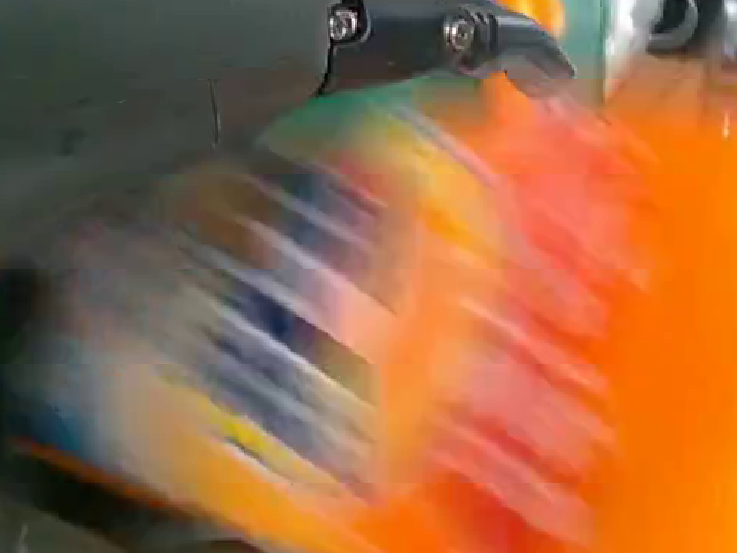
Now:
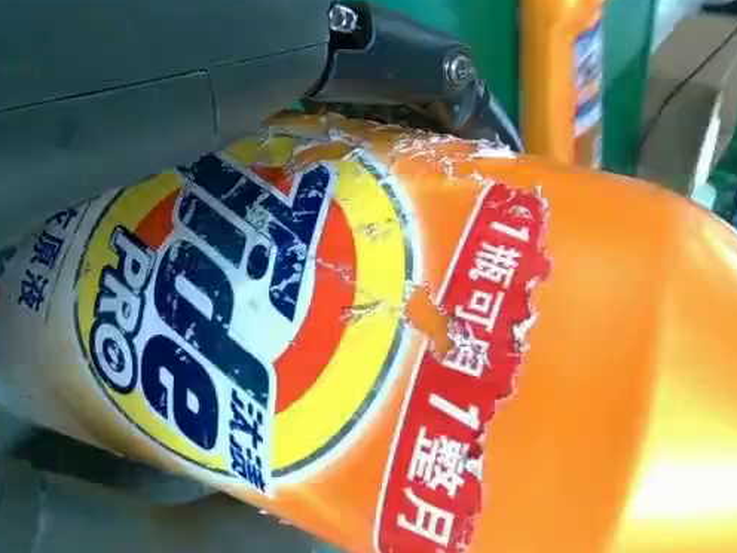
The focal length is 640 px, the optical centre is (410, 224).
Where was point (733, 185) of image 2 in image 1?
hidden
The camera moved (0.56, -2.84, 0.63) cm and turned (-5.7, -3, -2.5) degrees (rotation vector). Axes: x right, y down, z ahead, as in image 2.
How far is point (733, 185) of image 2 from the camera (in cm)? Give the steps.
In image 1: hidden, so can't triangulate
Estimated depth ≈ 226.7 cm
